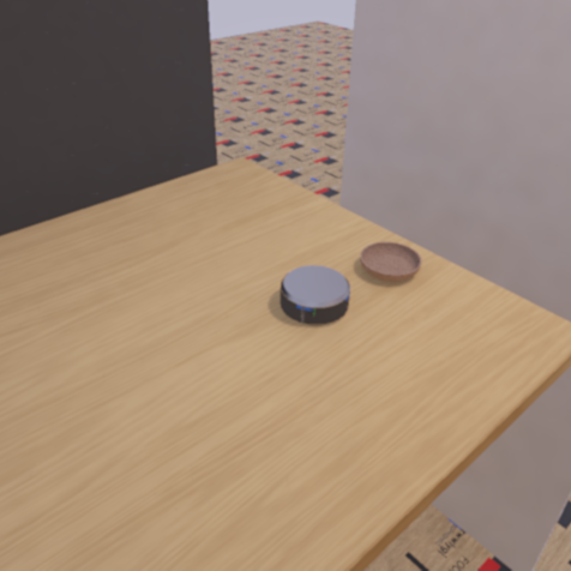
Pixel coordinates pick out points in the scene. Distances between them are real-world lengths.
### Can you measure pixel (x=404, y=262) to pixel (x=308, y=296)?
roughly 18.6 cm

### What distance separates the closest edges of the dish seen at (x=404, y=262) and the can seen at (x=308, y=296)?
roughly 4.9 cm

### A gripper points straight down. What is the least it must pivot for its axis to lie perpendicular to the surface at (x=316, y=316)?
roughly 90 degrees

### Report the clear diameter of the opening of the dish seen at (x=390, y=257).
roughly 7.7 cm

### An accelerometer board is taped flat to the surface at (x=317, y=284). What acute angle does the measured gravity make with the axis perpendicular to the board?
roughly 0 degrees

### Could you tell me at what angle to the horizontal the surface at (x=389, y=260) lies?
roughly 1 degree

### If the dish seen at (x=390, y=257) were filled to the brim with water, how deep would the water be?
roughly 1.5 cm

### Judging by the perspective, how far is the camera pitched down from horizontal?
roughly 36 degrees

